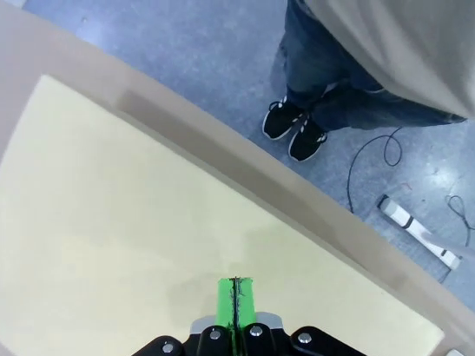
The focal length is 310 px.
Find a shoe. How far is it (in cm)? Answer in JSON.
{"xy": [281, 116], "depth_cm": 107.8}
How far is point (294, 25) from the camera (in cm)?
42.8
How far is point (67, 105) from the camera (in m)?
0.152
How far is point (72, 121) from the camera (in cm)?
15.4
